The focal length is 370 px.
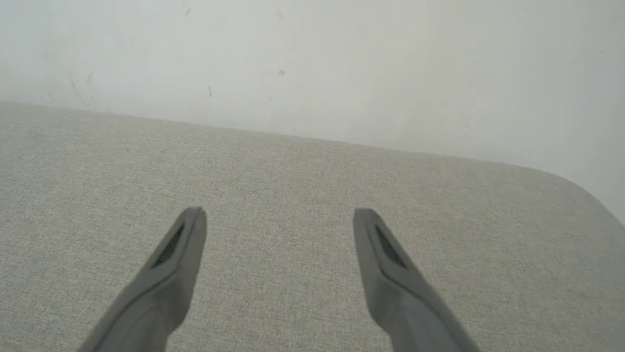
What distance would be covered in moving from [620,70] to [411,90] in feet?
0.969

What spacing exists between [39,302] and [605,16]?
720 millimetres

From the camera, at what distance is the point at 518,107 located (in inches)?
23.74

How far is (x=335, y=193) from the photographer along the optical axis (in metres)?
0.386

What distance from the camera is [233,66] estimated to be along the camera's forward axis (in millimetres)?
600

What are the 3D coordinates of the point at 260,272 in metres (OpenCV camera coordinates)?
(-0.041, 0.075, 0.284)

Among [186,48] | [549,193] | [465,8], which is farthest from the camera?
[186,48]

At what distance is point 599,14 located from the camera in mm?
517

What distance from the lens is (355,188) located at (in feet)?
1.309

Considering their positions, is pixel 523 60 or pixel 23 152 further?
pixel 523 60

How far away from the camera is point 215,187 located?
0.362 metres

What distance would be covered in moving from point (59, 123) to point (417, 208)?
45.5 centimetres

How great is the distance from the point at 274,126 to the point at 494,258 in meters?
0.424

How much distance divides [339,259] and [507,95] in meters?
0.445

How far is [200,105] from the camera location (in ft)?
2.125

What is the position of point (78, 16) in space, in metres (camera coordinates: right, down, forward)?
(-0.391, -0.266, 0.574)

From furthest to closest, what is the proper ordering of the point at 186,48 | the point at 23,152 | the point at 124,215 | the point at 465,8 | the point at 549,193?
the point at 186,48 > the point at 465,8 > the point at 549,193 > the point at 23,152 > the point at 124,215

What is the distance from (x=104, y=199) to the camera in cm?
32.7

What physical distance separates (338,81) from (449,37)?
173 mm

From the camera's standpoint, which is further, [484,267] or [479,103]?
[479,103]

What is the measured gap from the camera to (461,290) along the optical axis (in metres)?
0.302

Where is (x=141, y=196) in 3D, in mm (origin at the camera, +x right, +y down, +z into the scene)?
(-163, 19, 337)

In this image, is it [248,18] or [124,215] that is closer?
[124,215]
